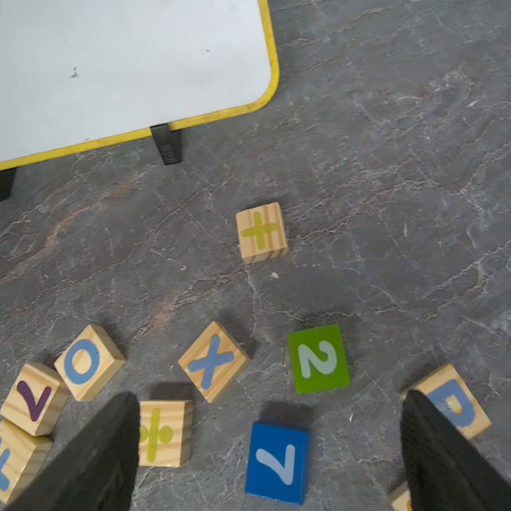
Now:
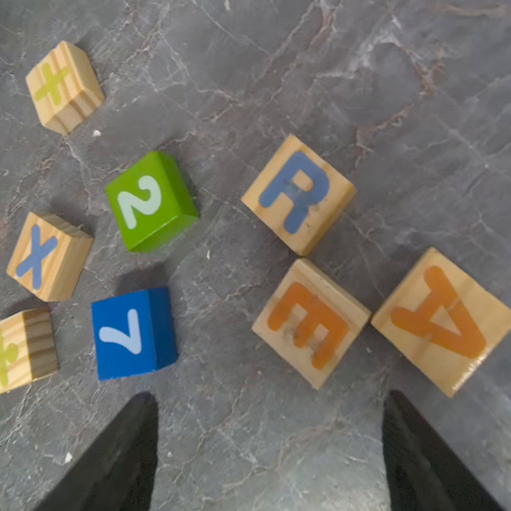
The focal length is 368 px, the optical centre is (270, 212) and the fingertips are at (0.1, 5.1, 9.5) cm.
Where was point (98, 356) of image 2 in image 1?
[248, 469]
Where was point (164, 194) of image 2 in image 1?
[339, 362]
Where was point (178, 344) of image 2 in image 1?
[308, 483]
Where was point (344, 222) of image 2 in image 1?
[469, 441]
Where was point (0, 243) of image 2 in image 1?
[161, 324]
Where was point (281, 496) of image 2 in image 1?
out of view
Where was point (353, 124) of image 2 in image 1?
[488, 368]
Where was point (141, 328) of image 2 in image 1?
[296, 464]
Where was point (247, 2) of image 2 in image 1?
[421, 237]
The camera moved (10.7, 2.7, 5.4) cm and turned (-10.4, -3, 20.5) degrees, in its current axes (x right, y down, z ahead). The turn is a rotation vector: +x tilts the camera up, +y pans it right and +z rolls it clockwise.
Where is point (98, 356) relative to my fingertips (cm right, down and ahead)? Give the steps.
In image 1: (248, 469)
Lens distortion: small
With the camera's turn undone = (248, 469) rotated by (10.4, 3, -20.5) degrees = (340, 371)
Parallax in x = 340 - 98 = 242 px
Pixels from centre = 340 - 270 = 70 px
Depth = (focal length × move right - pixels from centre × move ahead) / parallax = (368 × 10.7 - 70 × 5.4) / 242 = (3937.6 - 378) / 242 = 3559.6 / 242 = 14.7 cm
Right of the camera ≈ -6.9 cm
Down from the camera ≈ 5.4 cm
From the fingertips = (right, down, depth) - fingertips = (-6.9, 5.4, 14.7) - (0.1, 5.1, 9.5) = (-7.0, 0.3, 5.2) cm
Between the fingers? no
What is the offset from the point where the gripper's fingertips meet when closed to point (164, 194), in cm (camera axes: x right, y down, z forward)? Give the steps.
In image 1: (339, 362)
Lens distortion: small
With the camera's turn undone = (339, 362) rotated by (10.4, 3, -20.5) degrees = (390, 256)
Parallax in x = 390 - 164 = 226 px
Pixels from centre = 390 - 270 = 120 px
Depth = (focal length × move right - pixels from centre × move ahead) / parallax = (368 × 10.7 - 120 × 5.4) / 226 = (3937.6 - 648) / 226 = 3289.6 / 226 = 14.6 cm
Right of the camera = (x - centre x) × depth / focal length = (164 - 270) × 14.6 / 368 = -4.2 cm
Down from the camera = (y - centre y) × depth / focal length = (194 - 212) × 14.6 / 368 = -0.7 cm
From the fingertips = (right, down, depth) - fingertips = (-4.2, -0.7, 14.6) - (0.1, 5.1, 9.5) = (-4.3, -5.8, 5.1) cm
Between the fingers? no
